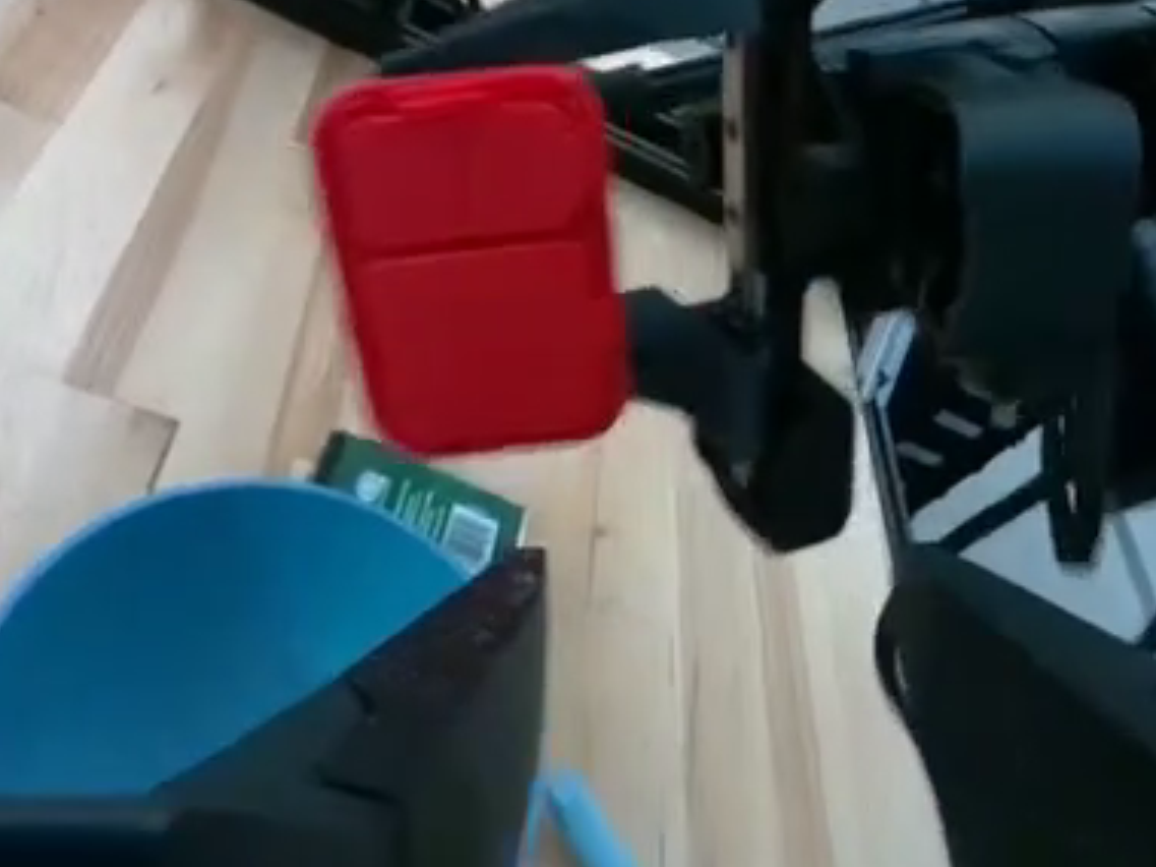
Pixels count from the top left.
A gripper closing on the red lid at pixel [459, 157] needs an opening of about 4.4 centimeters.
